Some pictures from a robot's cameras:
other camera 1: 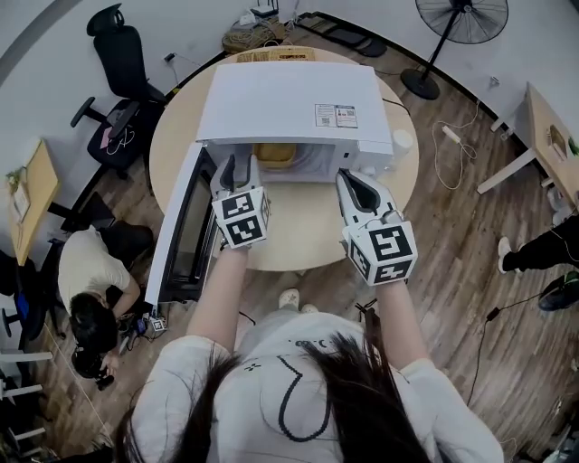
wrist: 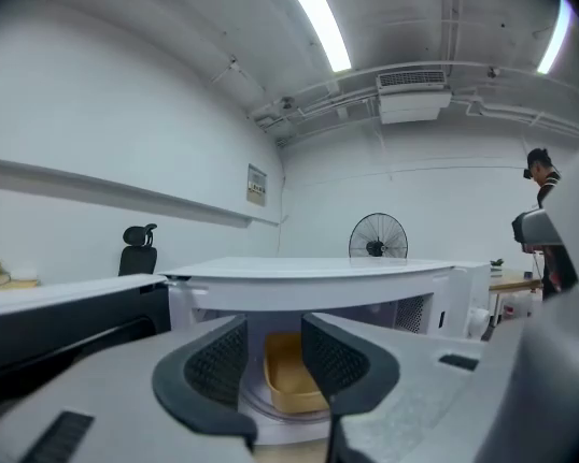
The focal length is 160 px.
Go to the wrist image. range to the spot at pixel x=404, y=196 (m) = 2.08
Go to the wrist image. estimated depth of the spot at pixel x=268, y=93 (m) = 1.90
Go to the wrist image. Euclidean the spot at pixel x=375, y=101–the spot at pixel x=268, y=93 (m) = 1.60
